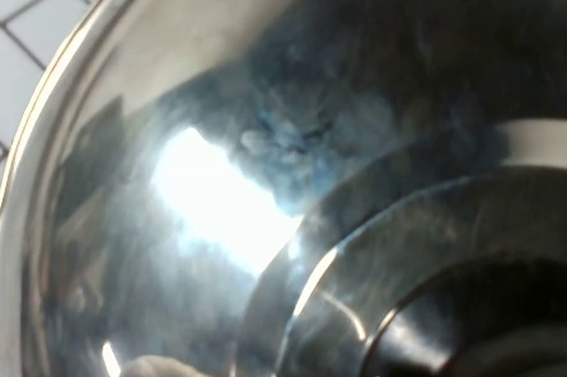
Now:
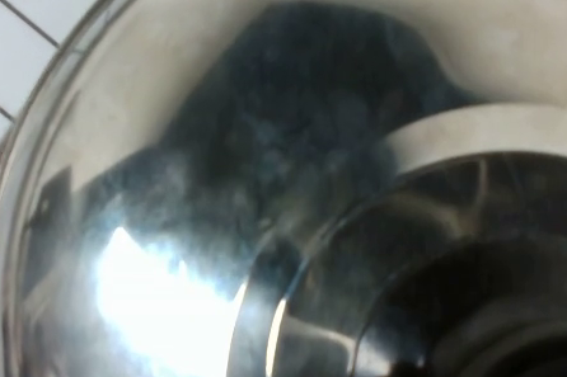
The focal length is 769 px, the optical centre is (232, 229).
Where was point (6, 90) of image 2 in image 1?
out of view
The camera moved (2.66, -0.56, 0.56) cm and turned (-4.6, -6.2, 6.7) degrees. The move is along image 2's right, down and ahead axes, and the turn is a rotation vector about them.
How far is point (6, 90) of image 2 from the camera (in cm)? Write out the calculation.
Match in image 1: out of view, so can't triangulate
Depth ≈ 34.0 cm
